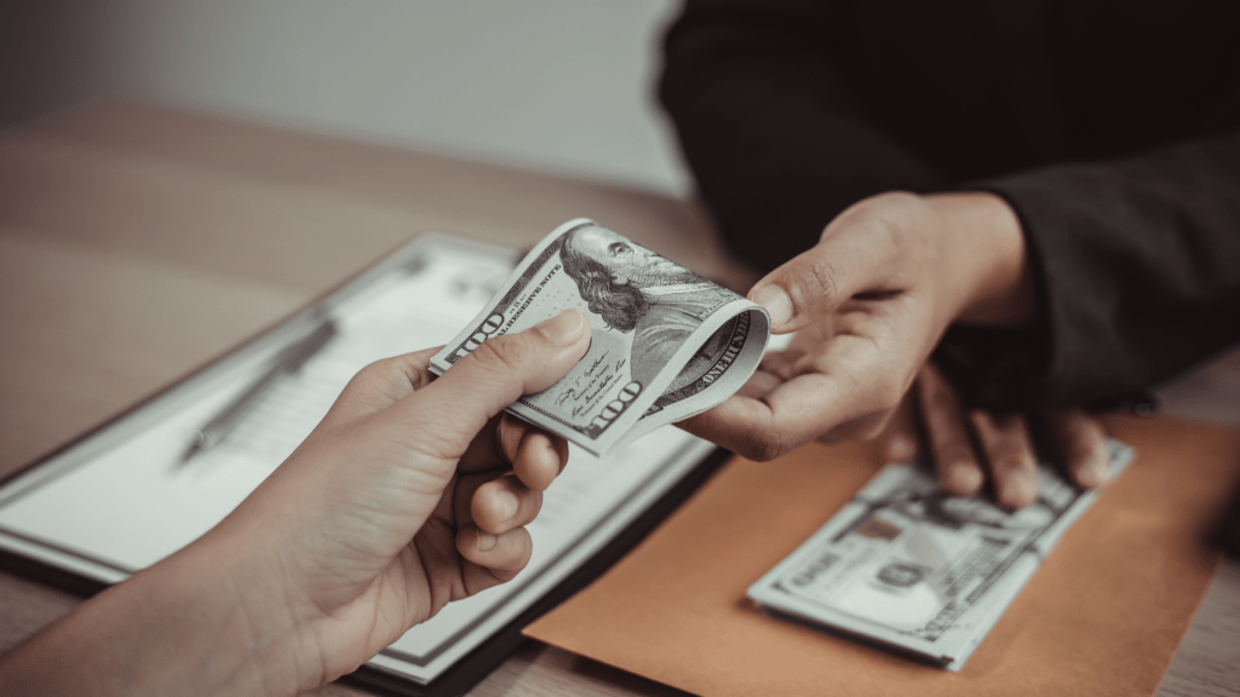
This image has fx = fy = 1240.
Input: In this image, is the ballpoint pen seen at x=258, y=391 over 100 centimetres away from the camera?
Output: no
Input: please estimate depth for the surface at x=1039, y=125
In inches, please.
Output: It's about 26.9 inches away.
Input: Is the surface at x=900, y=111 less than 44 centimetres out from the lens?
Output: no
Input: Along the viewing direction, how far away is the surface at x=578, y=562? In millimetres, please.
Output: The surface at x=578, y=562 sits about 466 millimetres away.
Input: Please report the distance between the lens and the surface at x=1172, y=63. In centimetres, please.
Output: The depth is 64.2 centimetres.
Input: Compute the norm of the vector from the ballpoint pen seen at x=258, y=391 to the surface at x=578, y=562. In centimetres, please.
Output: About 19.4 centimetres, straight-line.
